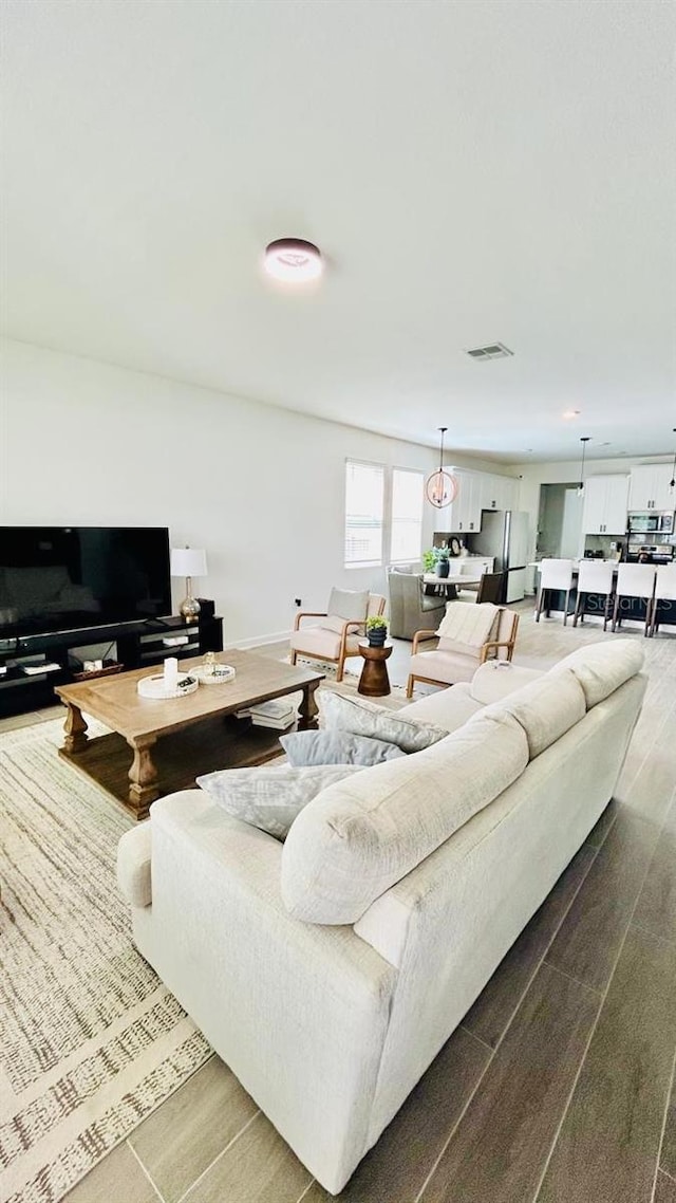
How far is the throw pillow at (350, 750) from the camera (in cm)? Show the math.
Endpoints: (283, 752), (402, 750)
Physical span ≈ 36.0 cm
Span in pixels = √((402 - 283)² + (752 - 750)²) = 119 px
Focal length ≈ 500 px
Distance = focal length × physical span / span in pixels = 500 × 36.0 / 119 = 151.3 cm
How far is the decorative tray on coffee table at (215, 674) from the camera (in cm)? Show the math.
Endpoints: (188, 674), (235, 670)
Physical span ≈ 28.5 cm
Span in pixels = √((235 - 188)² + (674 - 670)²) = 47 px
Distance = focal length × physical span / span in pixels = 500 × 28.5 / 47 = 303.2 cm
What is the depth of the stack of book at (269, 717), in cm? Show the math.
Endpoints: (235, 717), (295, 702)
Physical span ≈ 39.6 cm
Span in pixels = √((295 - 235)² + (717 - 702)²) = 62 px
Distance = focal length × physical span / span in pixels = 500 × 39.6 / 62 = 319.4 cm
